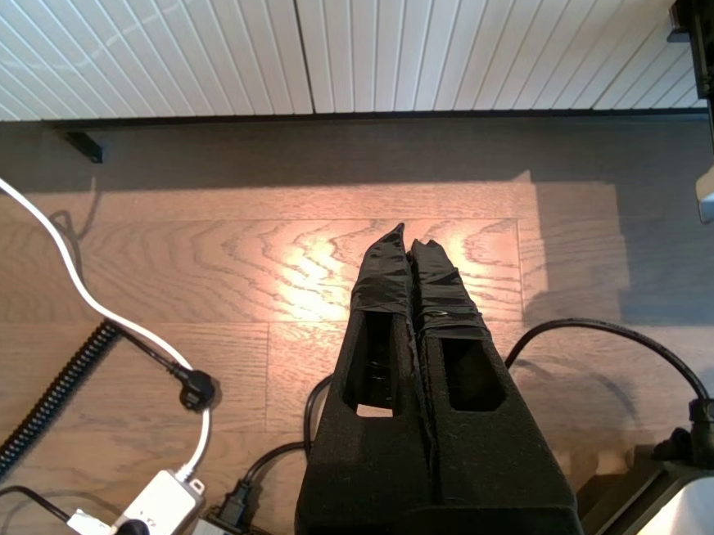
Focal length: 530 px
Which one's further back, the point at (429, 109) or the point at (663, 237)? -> the point at (663, 237)
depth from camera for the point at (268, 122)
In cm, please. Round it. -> approximately 70 centimeters
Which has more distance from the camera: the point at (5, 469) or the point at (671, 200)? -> the point at (671, 200)
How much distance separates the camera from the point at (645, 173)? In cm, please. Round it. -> approximately 69 centimeters
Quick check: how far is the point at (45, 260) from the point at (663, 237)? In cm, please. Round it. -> approximately 78 centimeters
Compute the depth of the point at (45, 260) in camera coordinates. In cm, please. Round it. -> approximately 66 centimeters
